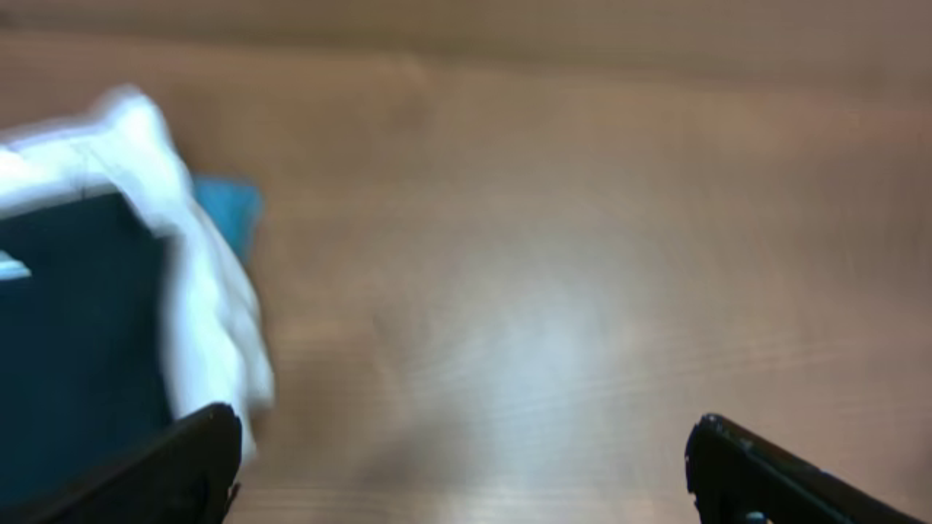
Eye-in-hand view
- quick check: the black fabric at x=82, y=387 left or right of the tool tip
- Left, I think.
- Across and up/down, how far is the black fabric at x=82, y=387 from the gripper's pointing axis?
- Shift 18.6 cm left and 8.2 cm down.
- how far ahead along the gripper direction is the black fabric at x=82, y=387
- 10.6 cm or so.
